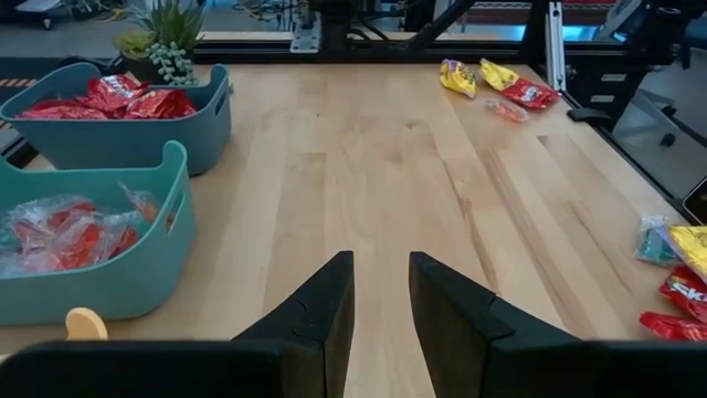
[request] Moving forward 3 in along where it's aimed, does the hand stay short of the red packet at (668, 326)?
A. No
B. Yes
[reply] B.
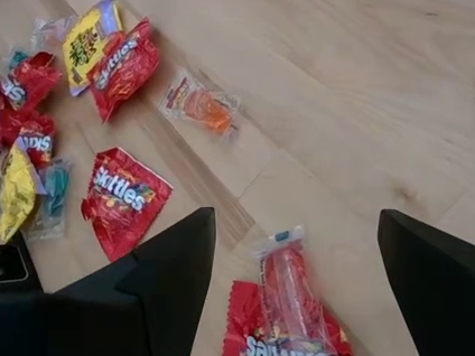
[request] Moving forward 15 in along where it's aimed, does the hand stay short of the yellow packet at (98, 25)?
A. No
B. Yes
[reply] A.
